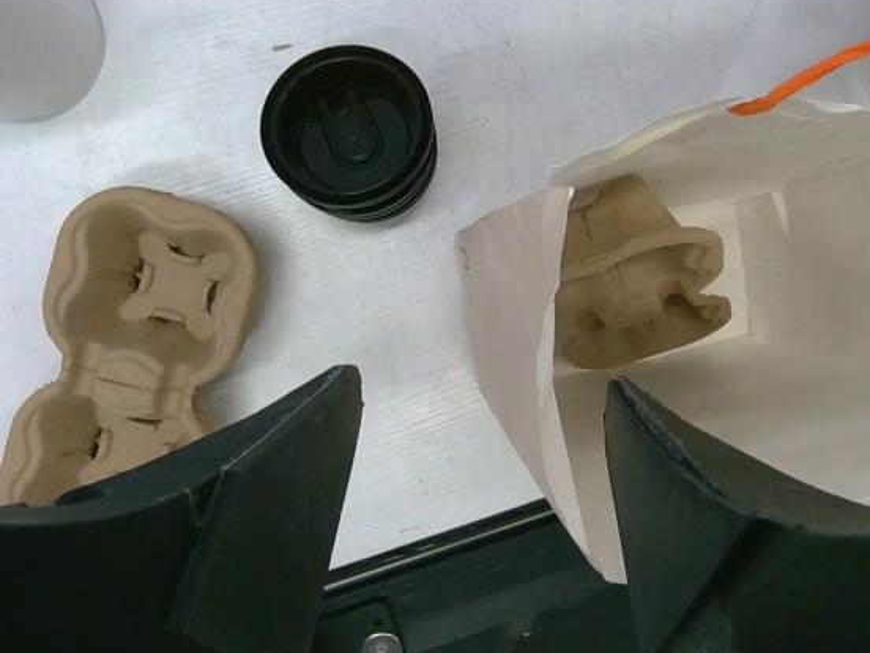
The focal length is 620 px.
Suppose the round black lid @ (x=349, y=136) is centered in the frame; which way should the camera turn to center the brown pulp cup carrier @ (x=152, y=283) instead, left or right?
Left

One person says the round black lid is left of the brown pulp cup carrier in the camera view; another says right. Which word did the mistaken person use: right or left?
Left

